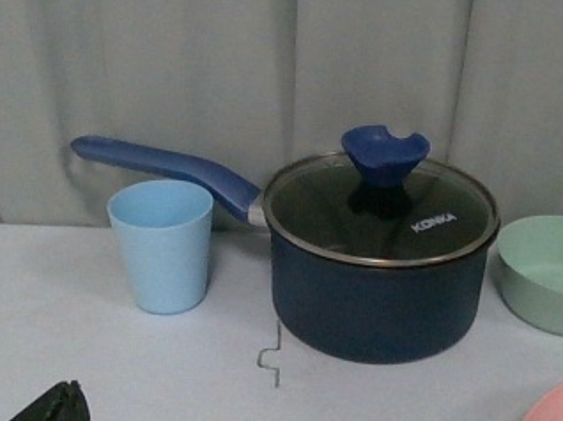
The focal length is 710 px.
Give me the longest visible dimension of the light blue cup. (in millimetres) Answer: Along its longest axis, the light blue cup measures 103 millimetres.
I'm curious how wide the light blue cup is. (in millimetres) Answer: The physical width of the light blue cup comes out to 63 millimetres.
